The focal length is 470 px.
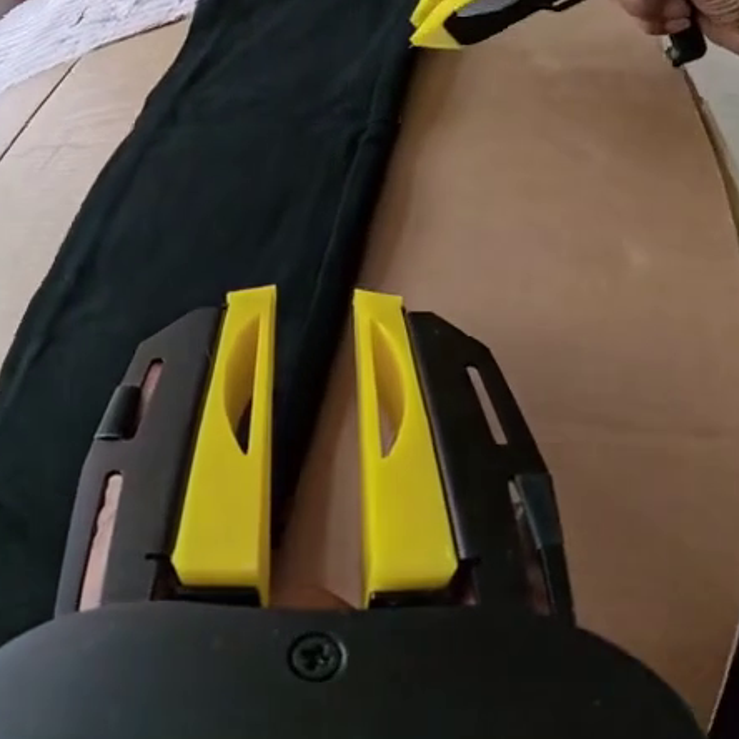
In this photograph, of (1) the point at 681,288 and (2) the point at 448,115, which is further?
(2) the point at 448,115

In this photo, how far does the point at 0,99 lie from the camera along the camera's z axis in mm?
796

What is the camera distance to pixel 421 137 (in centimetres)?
39.3

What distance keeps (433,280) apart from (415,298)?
0.020 metres

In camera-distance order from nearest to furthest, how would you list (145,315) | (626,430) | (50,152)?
(626,430) < (145,315) < (50,152)

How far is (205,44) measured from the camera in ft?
1.705

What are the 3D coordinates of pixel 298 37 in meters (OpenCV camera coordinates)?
(-0.076, -0.403, 0.474)

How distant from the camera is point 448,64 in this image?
42.6 cm

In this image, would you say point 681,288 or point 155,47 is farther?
point 155,47

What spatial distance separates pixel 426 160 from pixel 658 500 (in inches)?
12.38

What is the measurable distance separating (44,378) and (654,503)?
477 millimetres

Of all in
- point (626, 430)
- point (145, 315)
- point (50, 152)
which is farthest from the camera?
point (50, 152)

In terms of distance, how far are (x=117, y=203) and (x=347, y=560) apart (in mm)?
407

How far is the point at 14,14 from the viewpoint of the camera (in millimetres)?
1380

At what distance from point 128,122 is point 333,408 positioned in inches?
20.00

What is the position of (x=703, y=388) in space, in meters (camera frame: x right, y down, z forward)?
(0.218, 0.020, 0.268)

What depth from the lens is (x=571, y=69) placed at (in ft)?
1.283

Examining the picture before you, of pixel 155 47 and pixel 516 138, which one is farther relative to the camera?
pixel 155 47

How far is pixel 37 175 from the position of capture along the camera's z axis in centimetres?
54.0

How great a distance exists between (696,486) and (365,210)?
0.304 metres

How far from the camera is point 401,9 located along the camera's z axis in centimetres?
45.2

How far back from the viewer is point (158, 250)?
0.383 metres

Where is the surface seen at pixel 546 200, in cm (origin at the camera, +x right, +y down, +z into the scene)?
(14.3, -12.8, 34.3)
